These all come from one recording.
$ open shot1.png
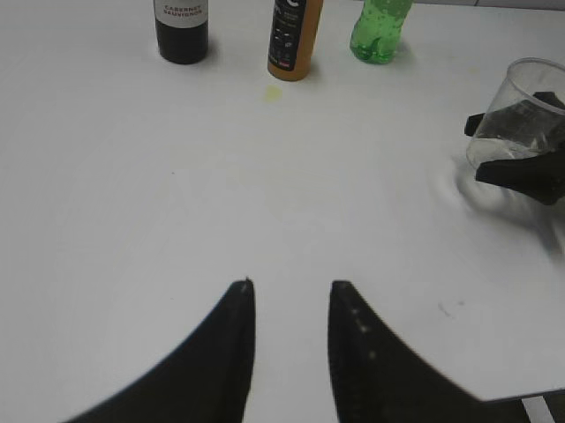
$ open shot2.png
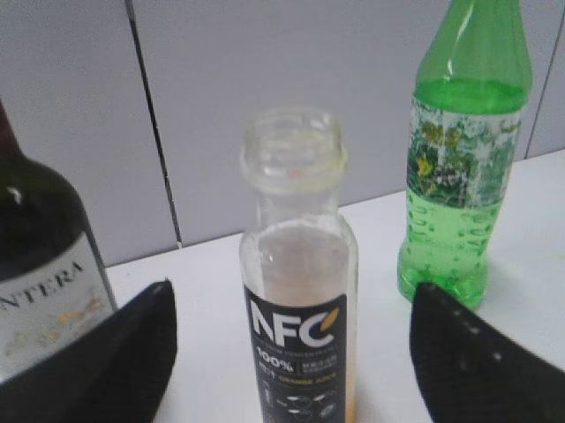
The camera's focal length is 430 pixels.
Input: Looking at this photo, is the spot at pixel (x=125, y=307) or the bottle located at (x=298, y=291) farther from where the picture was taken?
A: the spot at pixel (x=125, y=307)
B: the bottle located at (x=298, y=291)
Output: B
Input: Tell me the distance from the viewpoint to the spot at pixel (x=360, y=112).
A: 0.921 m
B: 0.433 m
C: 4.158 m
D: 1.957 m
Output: B
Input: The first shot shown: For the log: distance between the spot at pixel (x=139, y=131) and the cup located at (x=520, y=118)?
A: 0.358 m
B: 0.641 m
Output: A
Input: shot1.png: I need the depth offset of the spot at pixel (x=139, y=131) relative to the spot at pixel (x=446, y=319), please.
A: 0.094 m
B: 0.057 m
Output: A
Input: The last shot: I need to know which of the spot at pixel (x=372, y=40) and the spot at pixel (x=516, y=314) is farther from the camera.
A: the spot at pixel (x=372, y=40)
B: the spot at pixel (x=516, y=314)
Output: A
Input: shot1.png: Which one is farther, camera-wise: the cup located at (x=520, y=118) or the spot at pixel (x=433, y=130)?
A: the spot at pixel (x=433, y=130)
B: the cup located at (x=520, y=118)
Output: A
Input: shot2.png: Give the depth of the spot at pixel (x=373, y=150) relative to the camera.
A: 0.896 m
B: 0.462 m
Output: B
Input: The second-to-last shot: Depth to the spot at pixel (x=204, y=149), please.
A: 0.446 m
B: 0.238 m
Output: A
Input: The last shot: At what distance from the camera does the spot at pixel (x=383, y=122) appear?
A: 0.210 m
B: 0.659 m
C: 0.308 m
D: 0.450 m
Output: D
